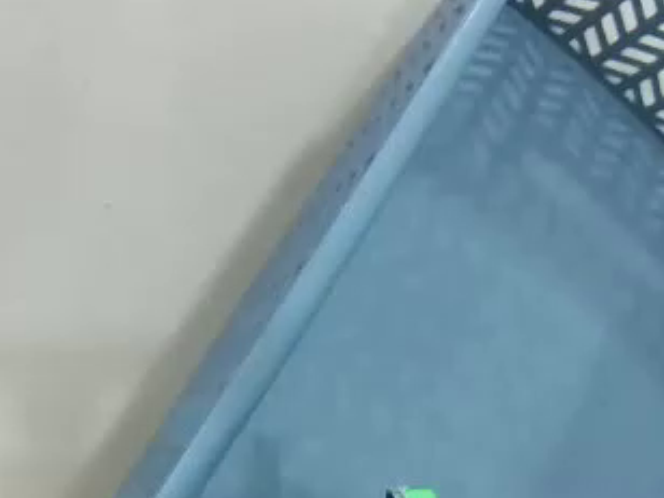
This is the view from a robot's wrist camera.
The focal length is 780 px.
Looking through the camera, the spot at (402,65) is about thirty centimetres away.
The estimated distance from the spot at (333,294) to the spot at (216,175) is six centimetres.
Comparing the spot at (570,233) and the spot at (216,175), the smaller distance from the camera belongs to the spot at (216,175).
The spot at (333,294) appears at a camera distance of twenty-seven centimetres.
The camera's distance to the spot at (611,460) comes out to twenty-nine centimetres.
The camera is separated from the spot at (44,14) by twenty-six centimetres.
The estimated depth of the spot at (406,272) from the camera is twenty-eight centimetres.
